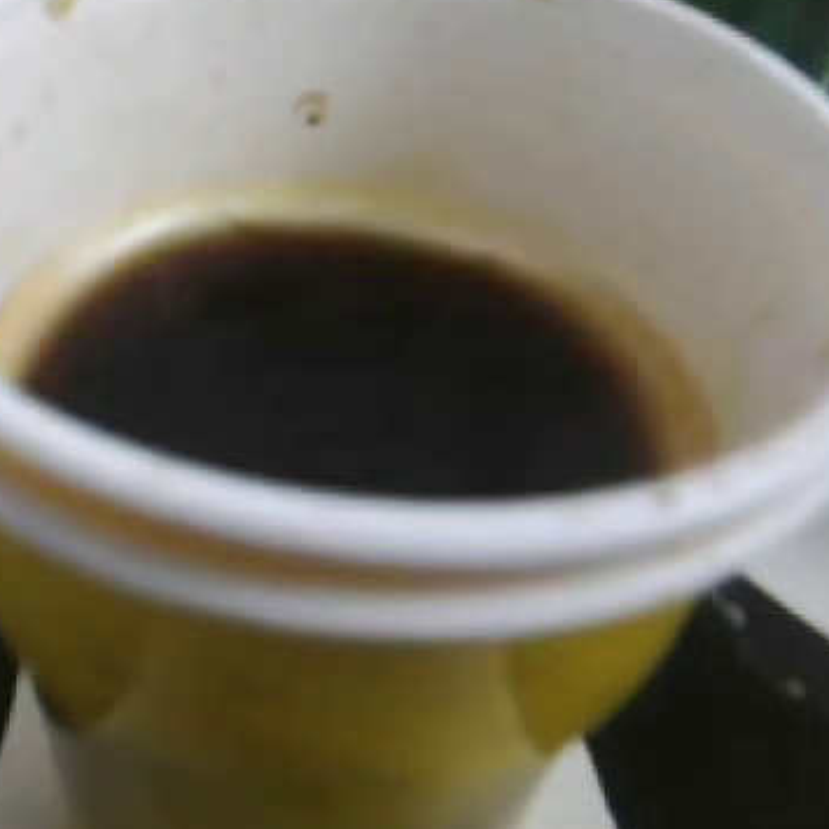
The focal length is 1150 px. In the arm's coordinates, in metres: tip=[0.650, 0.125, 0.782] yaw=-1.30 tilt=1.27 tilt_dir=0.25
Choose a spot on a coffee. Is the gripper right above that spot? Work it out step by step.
Coffee: pixel (335, 363)
Going straight down, the gripper lands at: (290, 600)
Error right in the picture ≈ 0.001 m
Error up in the picture ≈ 0.002 m
Picture right, in the arm's axes = (cos(yaw), sin(yaw)) = (cos(-1.30), sin(-1.30)) = (0.267, -0.964)
Picture up, in the arm's axes = (-sin(yaw), cos(yaw)) = (0.964, 0.267)
Move = error right × picture right + error up × picture up = 0.001 × (0.267, -0.964) + 0.002 × (0.964, 0.267) = (0.002, 0.000) m
New position = tip + move = (0.650, 0.125) + (0.002, 0.000) = (0.652, 0.125) m
Distance to move = √(0.002² + 0.000²) = 0.002 m
Lined up (within 0.02 m)? 0.002 < 0.02, so yes
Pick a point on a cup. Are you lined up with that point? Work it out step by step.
Cup: pixel (311, 678)
Going straight down, the gripper lands at: (290, 600)
Error right in the picture ≈ -0.004 m
Error up in the picture ≈ -0.036 m
Picture right, in the arm's axes = (cos(yaw), sin(yaw)) = (cos(-1.30), sin(-1.30)) = (0.267, -0.964)
Picture up, in the arm's axes = (-sin(yaw), cos(yaw)) = (0.964, 0.267)
Move = error right × picture right + error up × picture up = -0.004 × (0.267, -0.964) + (-0.036) × (0.964, 0.267) = (-0.036, -0.006) m
New position = tip + move = (0.650, 0.125) + (-0.036, -0.006) = (0.614, 0.119) m
Distance to move = √((-0.036)² + (-0.006)²) = 0.036 m
Lined up (within 0.02 m)? 0.036 ≥ 0.02, so no
